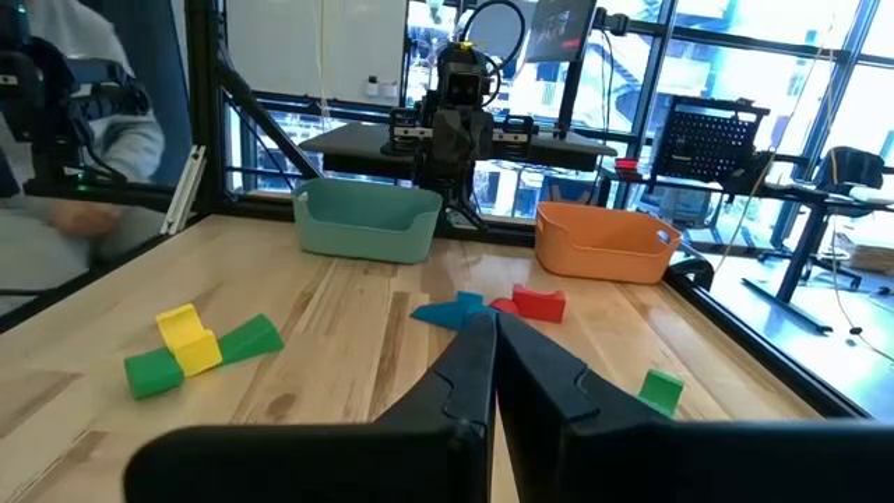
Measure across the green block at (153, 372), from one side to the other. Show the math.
Actual size ≈ 3.2 cm
Edges: (148, 353), (160, 393)
Apparent size = √((160 − 148)² + (393 − 353)²) = 42 px
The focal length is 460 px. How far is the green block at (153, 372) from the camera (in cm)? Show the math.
Depth = focal length × actual size ÷ apparent size = 460 × 3.2 ÷ 42 = 35.0 cm
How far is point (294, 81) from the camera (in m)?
3.02
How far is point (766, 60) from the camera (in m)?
3.36
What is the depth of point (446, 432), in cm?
3.6
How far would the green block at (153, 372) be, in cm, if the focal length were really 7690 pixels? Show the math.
Depth = focal length × actual size ÷ apparent size = 7690 × 3.2 ÷ 42 = 585.9 cm
